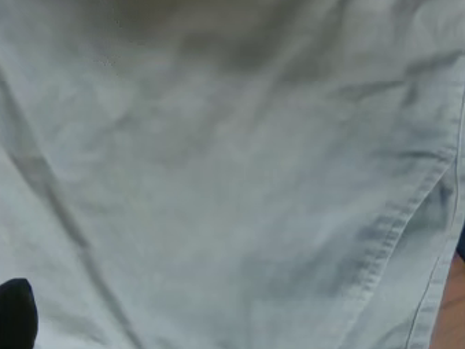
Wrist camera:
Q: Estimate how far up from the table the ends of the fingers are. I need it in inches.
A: 5.8
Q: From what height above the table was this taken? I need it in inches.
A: 9.4
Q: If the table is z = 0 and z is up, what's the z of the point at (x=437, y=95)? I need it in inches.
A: 0.7
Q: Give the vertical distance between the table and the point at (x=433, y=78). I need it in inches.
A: 0.7
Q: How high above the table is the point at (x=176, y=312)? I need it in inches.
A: 0.0
